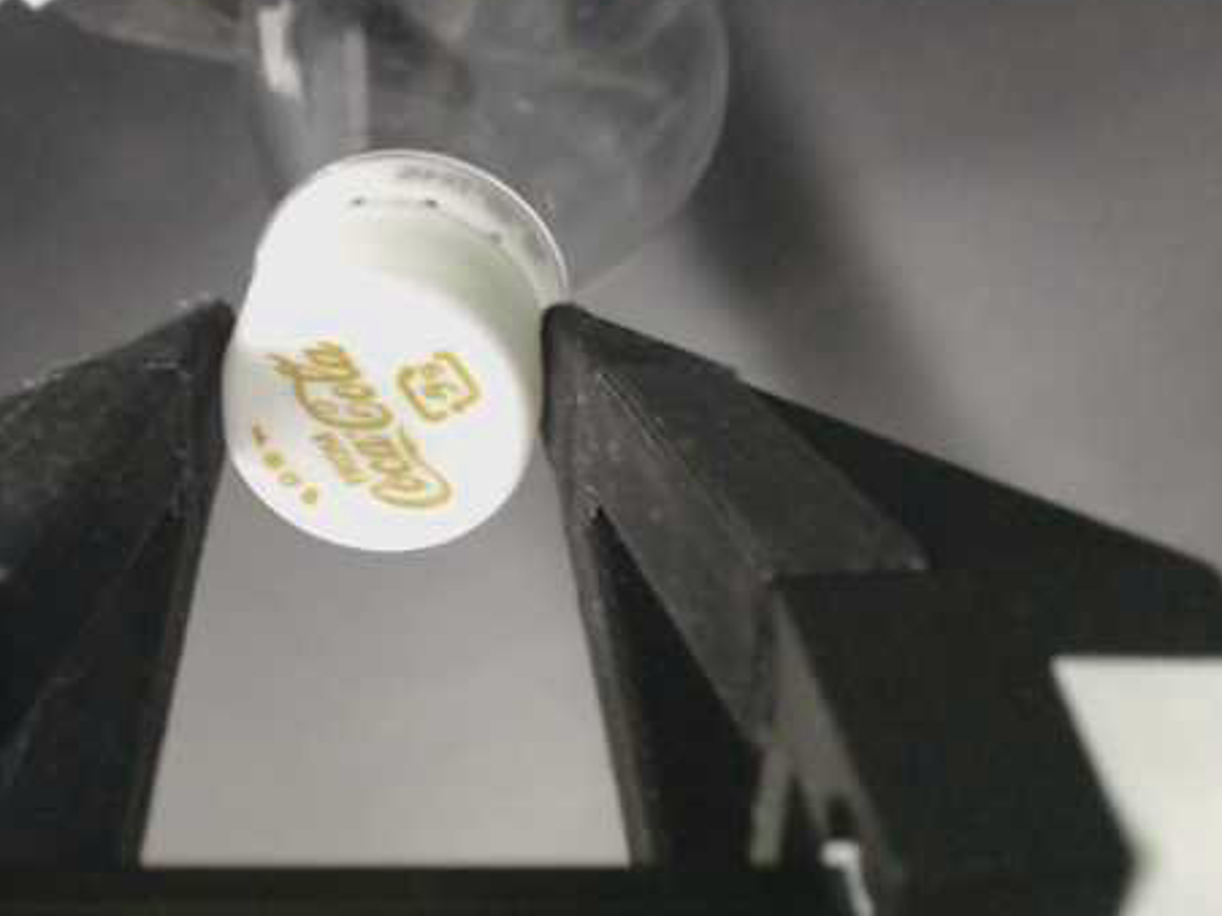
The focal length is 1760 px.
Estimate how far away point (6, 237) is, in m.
0.401
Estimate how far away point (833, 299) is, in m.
0.366
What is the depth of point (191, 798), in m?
0.473
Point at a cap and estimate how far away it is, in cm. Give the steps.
Location: (386, 375)
Edges: (349, 546), (430, 156)
Span in the image = √((430 - 349)² + (546 - 156)²) = 398 px
True span ≈ 3.8 cm
Distance = focal length × true span / span in the image = 1760 × 3.8 / 398 = 16.8 cm
